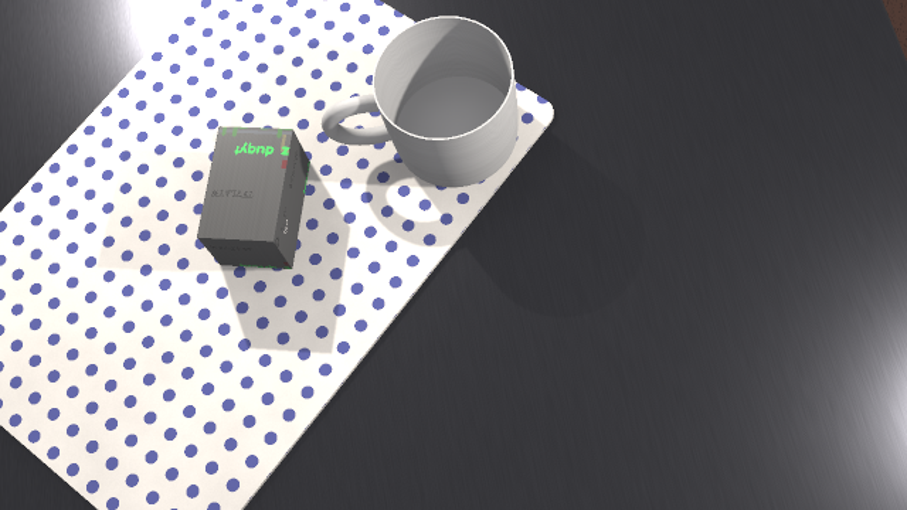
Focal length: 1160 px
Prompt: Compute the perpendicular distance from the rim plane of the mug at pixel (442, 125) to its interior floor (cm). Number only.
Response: 6

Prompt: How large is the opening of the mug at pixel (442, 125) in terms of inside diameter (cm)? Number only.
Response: 8

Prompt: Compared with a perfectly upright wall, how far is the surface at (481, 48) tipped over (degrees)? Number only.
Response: 1

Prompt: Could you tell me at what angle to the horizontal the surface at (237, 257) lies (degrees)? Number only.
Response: 90

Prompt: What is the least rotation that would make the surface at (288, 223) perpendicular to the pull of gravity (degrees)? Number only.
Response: 90

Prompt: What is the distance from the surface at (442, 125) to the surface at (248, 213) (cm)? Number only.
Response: 13

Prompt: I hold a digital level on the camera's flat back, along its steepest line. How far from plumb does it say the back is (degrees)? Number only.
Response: 67

